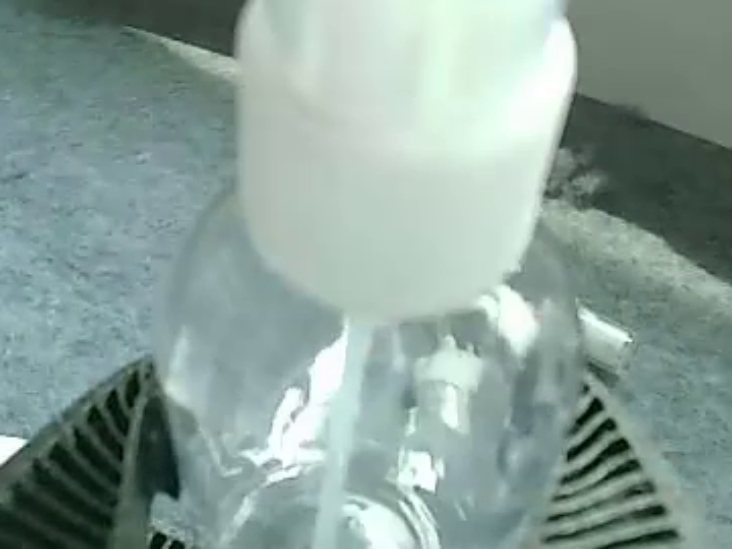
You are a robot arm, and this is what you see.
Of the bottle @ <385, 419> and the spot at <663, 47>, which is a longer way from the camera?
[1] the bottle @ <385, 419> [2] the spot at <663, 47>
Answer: 2
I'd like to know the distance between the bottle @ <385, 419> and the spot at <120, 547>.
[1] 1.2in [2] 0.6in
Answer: 1
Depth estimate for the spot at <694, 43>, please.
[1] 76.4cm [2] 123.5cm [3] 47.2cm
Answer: 3
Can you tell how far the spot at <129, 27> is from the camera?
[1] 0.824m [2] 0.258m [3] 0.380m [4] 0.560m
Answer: 4
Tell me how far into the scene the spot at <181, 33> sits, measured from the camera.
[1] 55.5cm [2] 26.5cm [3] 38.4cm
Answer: 1
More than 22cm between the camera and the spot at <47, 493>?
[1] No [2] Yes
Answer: 1
